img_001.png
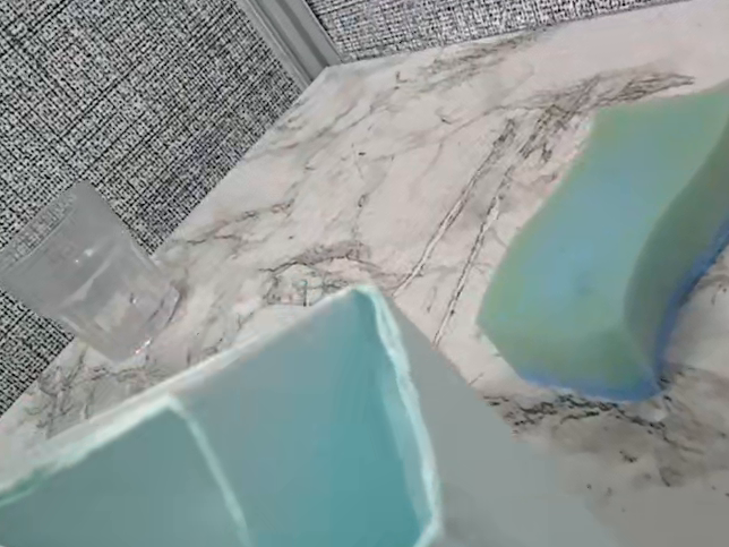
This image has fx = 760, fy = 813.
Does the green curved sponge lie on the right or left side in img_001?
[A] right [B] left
A
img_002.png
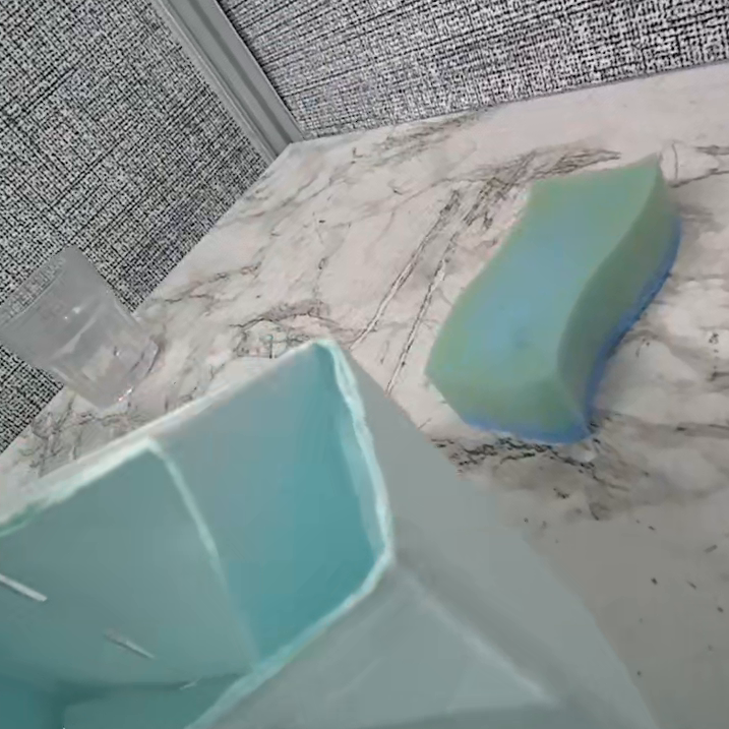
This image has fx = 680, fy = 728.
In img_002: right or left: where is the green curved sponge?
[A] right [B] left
A
